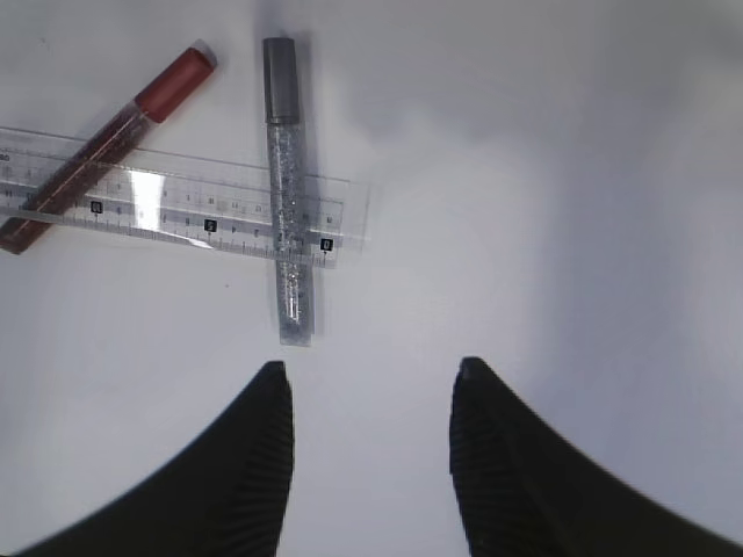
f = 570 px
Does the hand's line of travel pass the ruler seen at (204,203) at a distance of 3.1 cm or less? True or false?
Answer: false
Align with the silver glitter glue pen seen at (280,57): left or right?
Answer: left
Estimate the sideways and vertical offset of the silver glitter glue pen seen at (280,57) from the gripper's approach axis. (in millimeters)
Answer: left by 32; up by 52
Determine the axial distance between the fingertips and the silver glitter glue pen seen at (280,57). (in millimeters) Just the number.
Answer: 137
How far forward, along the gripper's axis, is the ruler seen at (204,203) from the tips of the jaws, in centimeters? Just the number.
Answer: 12.9
